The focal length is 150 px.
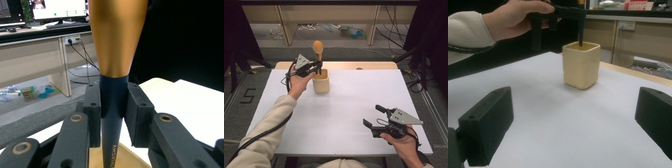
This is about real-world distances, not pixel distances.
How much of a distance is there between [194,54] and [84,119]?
108.4 centimetres

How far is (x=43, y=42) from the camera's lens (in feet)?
4.348

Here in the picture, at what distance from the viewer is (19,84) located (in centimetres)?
198.1

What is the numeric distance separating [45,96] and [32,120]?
40.6cm

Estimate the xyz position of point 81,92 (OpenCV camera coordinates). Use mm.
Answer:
(-378, 108, 1853)

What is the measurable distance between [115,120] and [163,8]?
114.1 centimetres

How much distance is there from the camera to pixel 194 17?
3.022ft

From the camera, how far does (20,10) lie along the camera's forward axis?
1442 mm

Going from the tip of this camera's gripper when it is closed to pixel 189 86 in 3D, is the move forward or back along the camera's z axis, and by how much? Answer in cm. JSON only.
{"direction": "forward", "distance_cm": 40.6}

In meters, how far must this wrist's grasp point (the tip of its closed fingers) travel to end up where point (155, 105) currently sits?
0.336

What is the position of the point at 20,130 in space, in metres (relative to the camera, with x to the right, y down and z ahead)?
(-0.802, 0.409, 1.264)

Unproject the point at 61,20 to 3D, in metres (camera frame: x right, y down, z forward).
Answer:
(-0.573, -0.715, 1.667)

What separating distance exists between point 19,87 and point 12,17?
89.6 centimetres

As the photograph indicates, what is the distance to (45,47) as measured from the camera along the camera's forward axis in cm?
135.5

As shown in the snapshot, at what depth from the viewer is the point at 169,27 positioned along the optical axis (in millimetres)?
1058

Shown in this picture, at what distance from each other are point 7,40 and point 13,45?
514mm

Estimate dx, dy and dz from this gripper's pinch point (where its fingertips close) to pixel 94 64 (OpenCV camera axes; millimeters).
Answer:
(-208, -237, 1695)

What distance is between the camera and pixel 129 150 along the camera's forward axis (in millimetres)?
161

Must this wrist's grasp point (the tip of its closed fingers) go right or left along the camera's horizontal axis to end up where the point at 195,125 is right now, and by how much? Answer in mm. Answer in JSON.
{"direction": "right", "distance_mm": 187}

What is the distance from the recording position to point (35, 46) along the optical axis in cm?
129.4

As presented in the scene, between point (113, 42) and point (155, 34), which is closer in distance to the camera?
point (113, 42)

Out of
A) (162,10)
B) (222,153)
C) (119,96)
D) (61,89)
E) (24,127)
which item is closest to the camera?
(222,153)

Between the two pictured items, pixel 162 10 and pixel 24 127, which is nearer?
pixel 162 10

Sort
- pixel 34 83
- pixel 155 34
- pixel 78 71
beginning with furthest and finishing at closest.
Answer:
1. pixel 78 71
2. pixel 34 83
3. pixel 155 34

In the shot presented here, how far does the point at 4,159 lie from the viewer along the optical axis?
46 millimetres

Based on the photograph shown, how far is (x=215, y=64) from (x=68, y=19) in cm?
148.4
